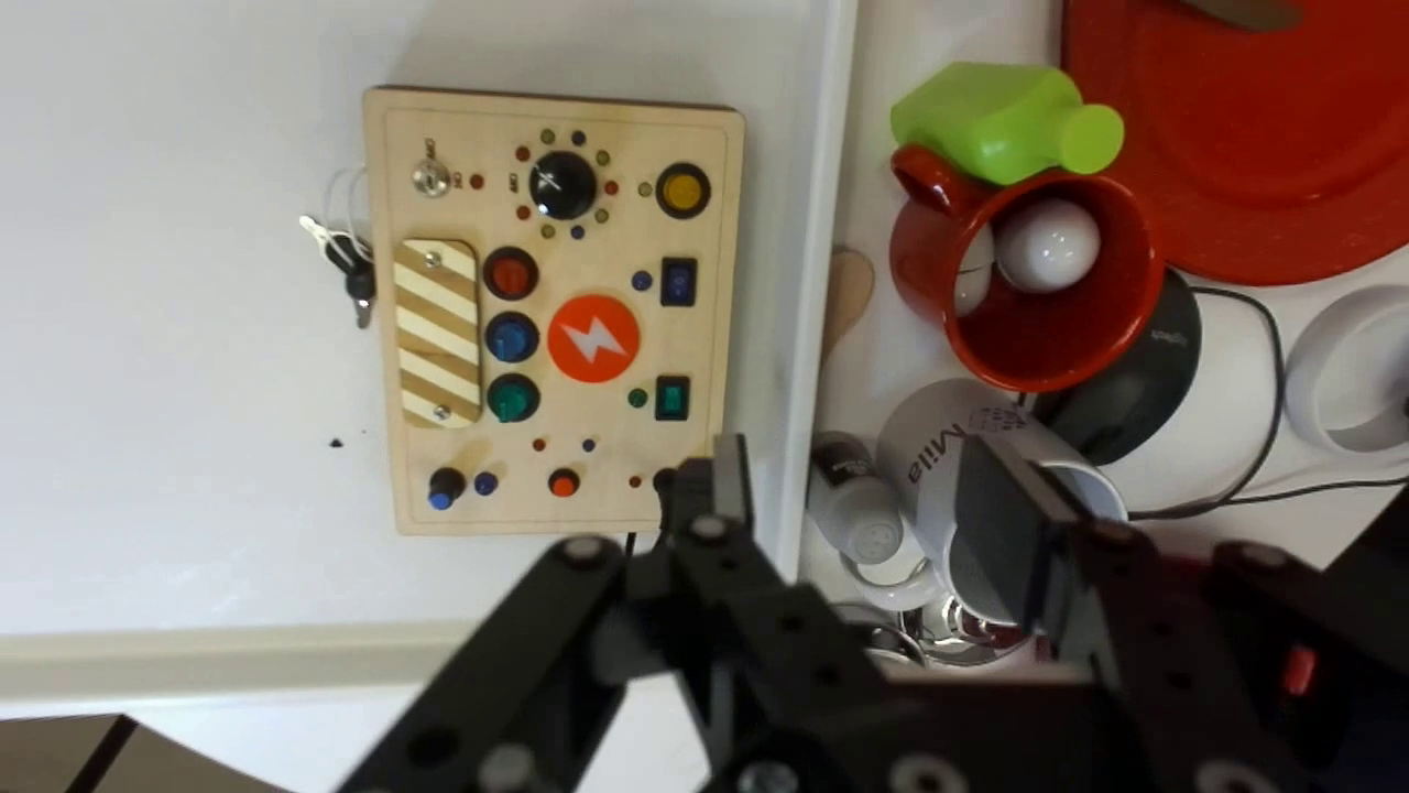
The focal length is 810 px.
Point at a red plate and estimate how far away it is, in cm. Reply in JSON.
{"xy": [1243, 142], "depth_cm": 38.5}
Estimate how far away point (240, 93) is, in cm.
32.2
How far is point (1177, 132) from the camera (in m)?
0.38
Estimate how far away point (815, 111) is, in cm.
33.9
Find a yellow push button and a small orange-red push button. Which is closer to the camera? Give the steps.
Yellow push button: at (683, 192), depth: about 33.4 cm
Small orange-red push button: at (564, 482), depth: about 37.1 cm
Compare the depths: 33.4 < 37.1
Closer: yellow push button
